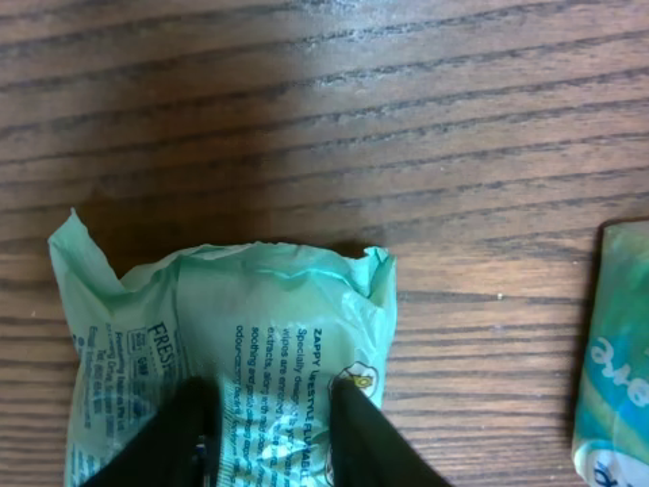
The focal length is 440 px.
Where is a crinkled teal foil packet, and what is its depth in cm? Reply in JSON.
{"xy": [265, 317], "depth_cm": 8.8}
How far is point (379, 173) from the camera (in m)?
0.097
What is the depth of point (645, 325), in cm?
9.2
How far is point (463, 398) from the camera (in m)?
0.119
